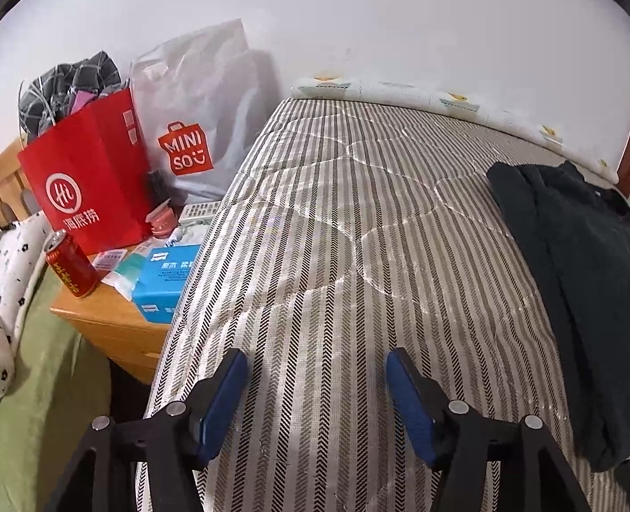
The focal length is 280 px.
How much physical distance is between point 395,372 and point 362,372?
0.057 ft

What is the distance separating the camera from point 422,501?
0.224 ft

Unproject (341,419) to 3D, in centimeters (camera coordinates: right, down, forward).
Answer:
(1.1, 6.6, 9.7)

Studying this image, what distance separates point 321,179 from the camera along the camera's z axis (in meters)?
0.227

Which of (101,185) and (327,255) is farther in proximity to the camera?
(101,185)

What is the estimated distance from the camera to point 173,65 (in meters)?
0.293

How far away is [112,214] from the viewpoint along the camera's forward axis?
0.369 metres

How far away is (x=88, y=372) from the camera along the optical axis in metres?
0.401

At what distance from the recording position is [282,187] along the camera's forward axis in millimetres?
219

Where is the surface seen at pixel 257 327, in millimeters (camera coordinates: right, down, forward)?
(-28, 34, 129)

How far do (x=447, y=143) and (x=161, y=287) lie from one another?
39.9 cm

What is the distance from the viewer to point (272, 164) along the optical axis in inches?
9.76

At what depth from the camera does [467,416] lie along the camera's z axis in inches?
2.51

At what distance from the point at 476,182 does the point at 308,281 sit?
214 millimetres

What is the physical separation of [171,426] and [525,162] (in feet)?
1.593

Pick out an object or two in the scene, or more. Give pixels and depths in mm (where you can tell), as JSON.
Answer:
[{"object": "blue box", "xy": [165, 277], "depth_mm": 290}, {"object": "red can", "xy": [71, 264]}, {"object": "wooden nightstand", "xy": [111, 322], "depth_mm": 319}, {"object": "white Miniso bag", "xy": [196, 121], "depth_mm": 367}, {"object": "red bag", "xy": [93, 184], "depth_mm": 322}]

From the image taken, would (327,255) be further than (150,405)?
Yes

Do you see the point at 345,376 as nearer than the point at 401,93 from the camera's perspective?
Yes
